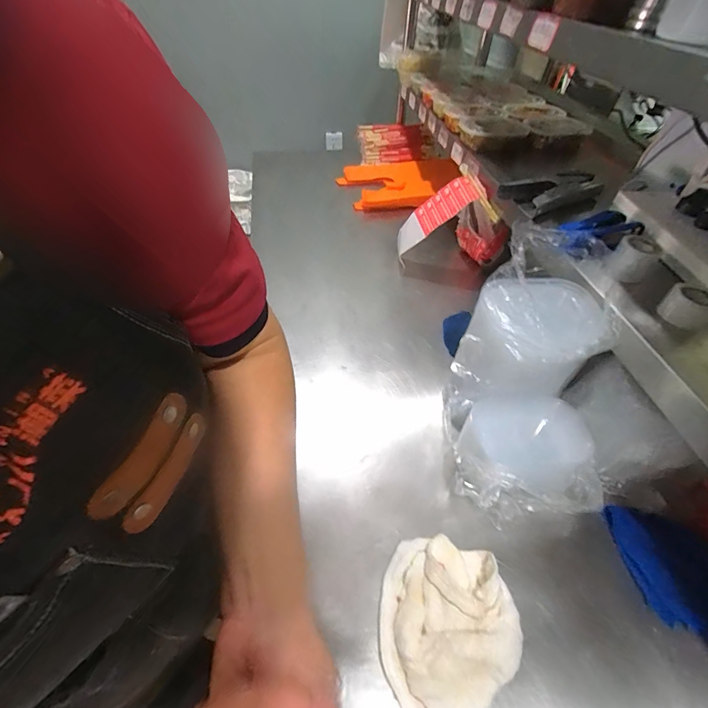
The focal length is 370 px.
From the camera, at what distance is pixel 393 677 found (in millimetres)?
372

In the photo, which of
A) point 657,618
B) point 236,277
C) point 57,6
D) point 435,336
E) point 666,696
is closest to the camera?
point 57,6

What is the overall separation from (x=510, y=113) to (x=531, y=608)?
99.5cm

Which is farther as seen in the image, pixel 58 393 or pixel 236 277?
pixel 236 277

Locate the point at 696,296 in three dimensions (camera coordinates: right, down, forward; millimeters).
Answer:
(400, -67, 435)

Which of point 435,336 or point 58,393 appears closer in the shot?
point 58,393

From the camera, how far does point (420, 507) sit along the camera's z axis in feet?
1.627

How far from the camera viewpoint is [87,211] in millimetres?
199

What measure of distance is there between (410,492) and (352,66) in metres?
1.603

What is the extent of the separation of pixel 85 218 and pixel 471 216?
0.791 meters

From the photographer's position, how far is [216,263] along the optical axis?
0.243m

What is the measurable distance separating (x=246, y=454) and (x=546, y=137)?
0.901 meters

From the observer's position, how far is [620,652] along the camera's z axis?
1.322 ft

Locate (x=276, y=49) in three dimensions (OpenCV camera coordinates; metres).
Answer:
(-0.351, -1.379, 1.686)

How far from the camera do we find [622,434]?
1.489ft

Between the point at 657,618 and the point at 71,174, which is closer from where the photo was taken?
the point at 71,174

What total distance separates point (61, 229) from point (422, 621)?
0.458 meters

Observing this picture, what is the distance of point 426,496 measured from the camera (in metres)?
0.508

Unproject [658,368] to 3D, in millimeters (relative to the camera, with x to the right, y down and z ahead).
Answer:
(329, 15, 402)

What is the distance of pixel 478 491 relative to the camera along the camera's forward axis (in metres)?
0.442

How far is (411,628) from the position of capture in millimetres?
385

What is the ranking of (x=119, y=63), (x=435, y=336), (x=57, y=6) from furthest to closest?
(x=435, y=336)
(x=119, y=63)
(x=57, y=6)

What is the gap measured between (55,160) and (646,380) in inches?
21.20
